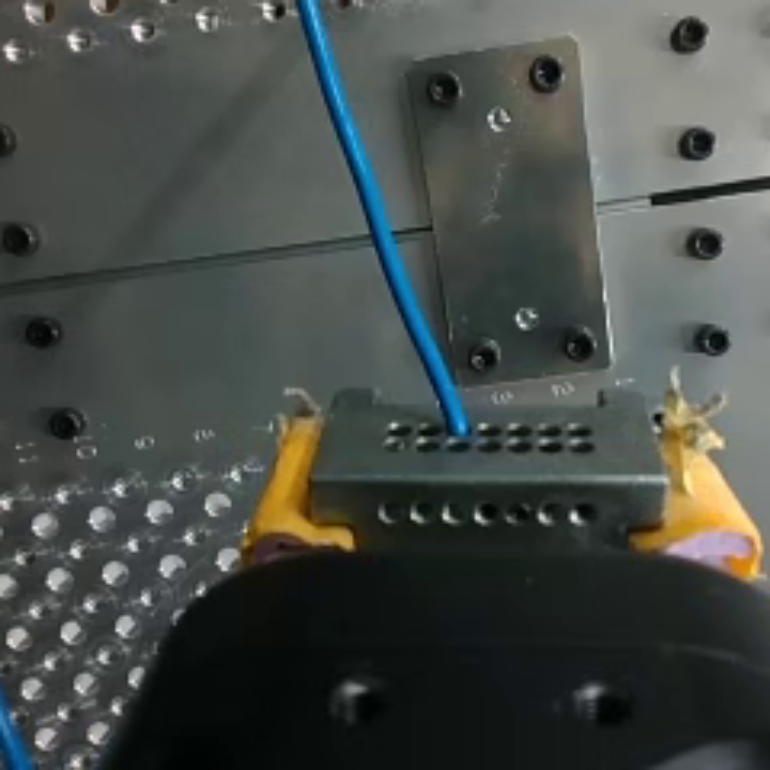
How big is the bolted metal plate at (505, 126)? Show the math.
Actual size ≈ 9.9 cm
Edge pixels: (491, 49), (540, 376)
Size in the image = √((540 - 491)² + (376 - 49)²) = 331 px
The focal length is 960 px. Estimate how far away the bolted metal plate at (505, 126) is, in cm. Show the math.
Depth = focal length × actual size / size in the image = 960 × 9.9 / 331 = 28.7 cm
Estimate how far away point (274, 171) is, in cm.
30.0
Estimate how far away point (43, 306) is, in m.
0.313
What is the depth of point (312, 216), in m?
0.303
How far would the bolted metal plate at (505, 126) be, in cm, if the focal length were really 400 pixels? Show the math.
Depth = focal length × actual size / size in the image = 400 × 9.9 / 331 = 12.0 cm
